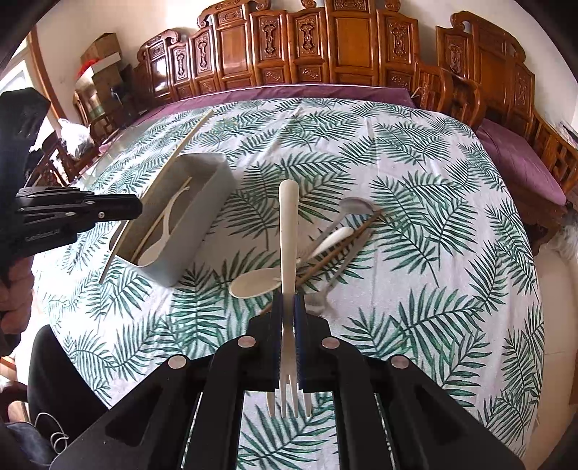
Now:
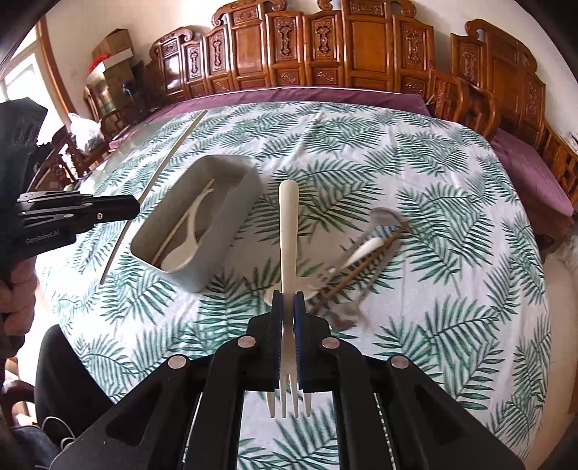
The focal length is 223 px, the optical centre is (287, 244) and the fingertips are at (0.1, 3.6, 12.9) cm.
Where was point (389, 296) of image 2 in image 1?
[358, 286]
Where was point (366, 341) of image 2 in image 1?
[334, 333]
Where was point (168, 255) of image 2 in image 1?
[144, 252]
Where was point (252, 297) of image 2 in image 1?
[220, 289]
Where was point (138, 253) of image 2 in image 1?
[119, 251]
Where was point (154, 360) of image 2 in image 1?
[131, 353]
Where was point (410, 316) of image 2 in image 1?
[382, 307]
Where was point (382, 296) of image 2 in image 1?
[351, 286]
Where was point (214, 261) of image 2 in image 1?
[187, 256]
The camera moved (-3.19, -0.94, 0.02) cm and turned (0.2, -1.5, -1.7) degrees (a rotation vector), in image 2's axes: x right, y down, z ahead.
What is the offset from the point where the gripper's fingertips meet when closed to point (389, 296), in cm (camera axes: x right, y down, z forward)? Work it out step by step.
Same point in image 1: (358, 286)
Lens distortion: too large to triangulate
Depth by eye ≈ 22.1 cm
Right of the camera ≈ 11.1 cm
Down from the camera ≈ 5.7 cm
From the fingertips = (right, down, depth) − fingertips = (11.1, 5.7, 22.1) − (0.1, 3.6, 12.9) = (11.0, 2.1, 9.2) cm
Between the fingers? no
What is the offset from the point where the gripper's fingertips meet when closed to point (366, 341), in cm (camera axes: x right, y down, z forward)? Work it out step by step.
Same point in image 1: (334, 333)
Lens distortion: too large to triangulate
Depth by eye ≈ 19.9 cm
Right of the camera ≈ 7.9 cm
Down from the camera ≈ 9.7 cm
From the fingertips = (right, down, depth) − fingertips = (7.9, 9.7, 19.9) − (0.1, 3.6, 12.9) = (7.8, 6.1, 7.0) cm
Between the fingers? no
